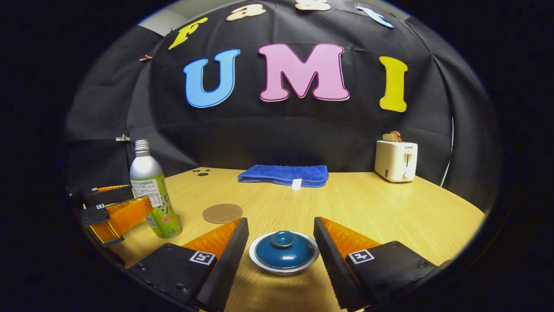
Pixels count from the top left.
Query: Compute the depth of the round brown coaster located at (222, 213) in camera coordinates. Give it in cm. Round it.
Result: Around 30 cm.
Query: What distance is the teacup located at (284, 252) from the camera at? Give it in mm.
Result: Around 121 mm.
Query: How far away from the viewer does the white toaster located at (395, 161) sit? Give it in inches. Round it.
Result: Around 16 in.
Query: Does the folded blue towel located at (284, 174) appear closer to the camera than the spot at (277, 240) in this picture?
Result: No.
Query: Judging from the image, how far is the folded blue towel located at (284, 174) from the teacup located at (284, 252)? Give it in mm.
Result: Around 495 mm.
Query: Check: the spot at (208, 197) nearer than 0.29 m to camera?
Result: No.
